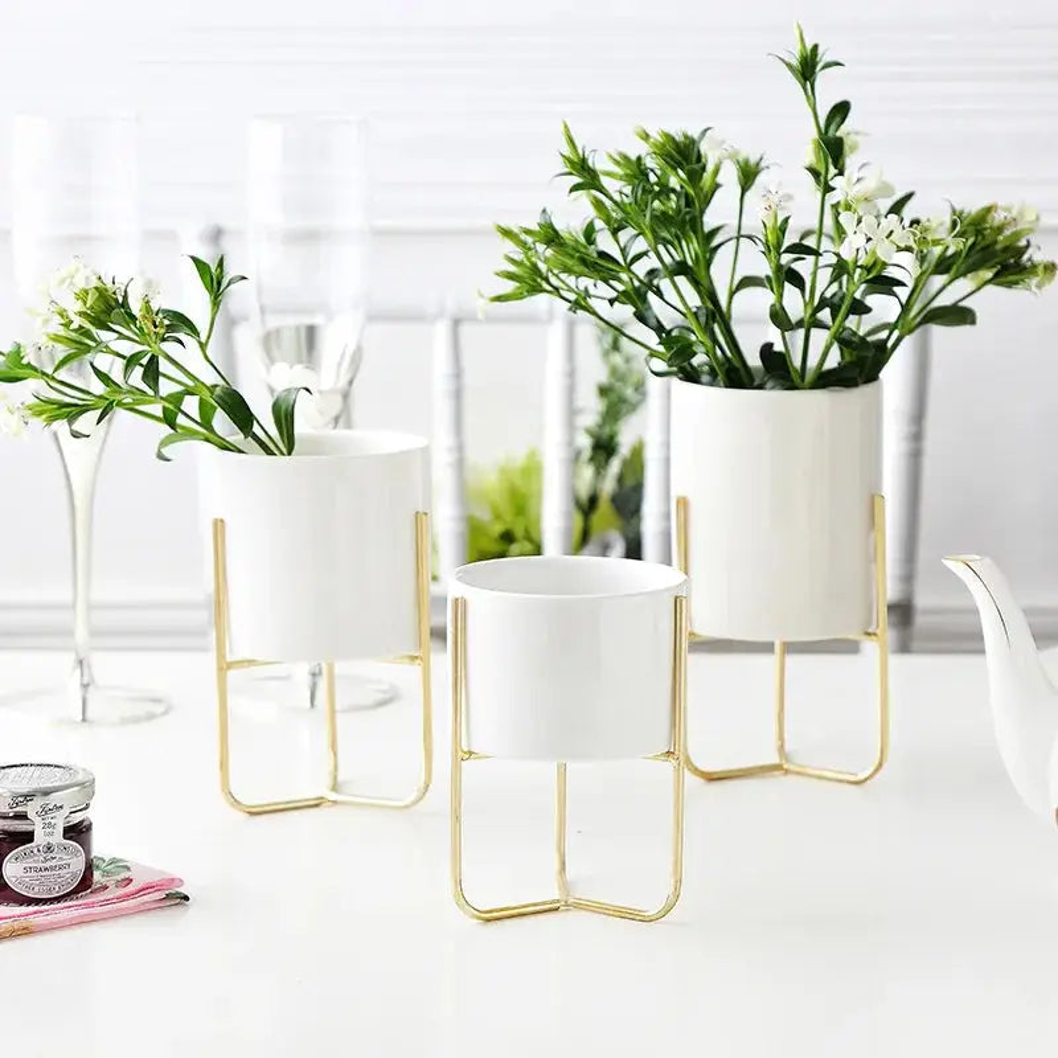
the gold metal stand at pixel [560, 794] span: 13cm
est. length of the wine glass stem at pixel [82, 556]: 14cm
camera range to the wine glass stem at pixel [82, 556]: 137cm
camera depth of the large white planter at pixel [779, 508]: 119cm
